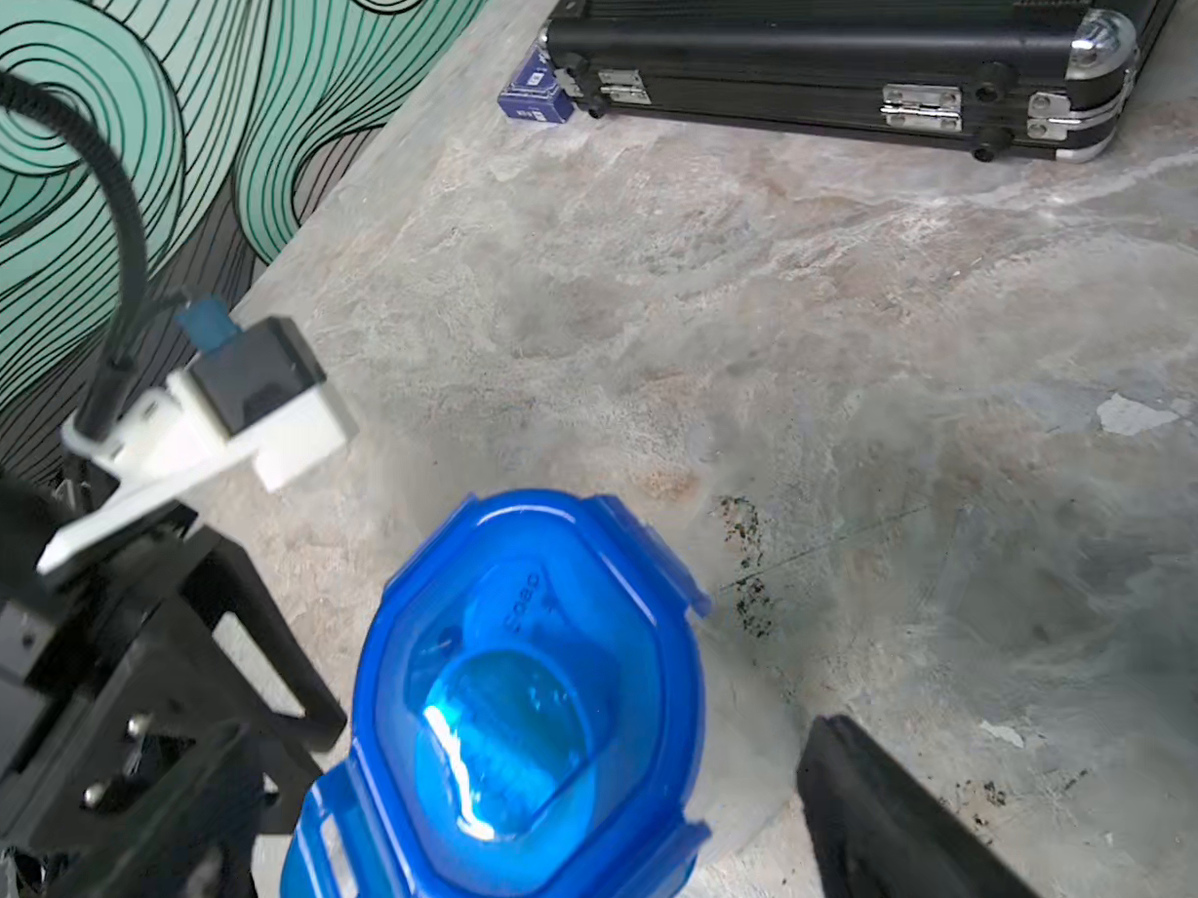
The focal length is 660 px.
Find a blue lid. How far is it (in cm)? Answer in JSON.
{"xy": [510, 786], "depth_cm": 13.9}
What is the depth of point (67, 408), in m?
0.620
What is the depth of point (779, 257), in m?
0.340
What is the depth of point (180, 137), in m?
0.571
